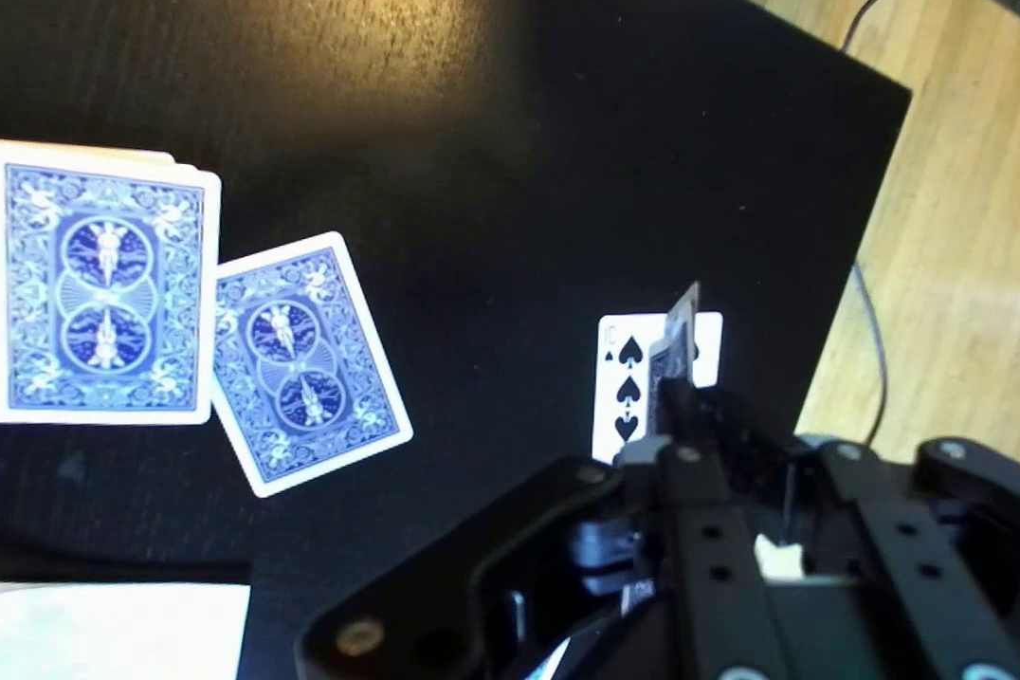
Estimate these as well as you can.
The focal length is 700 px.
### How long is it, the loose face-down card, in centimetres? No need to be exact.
Around 9cm

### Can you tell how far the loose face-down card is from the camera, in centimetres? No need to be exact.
Around 27cm

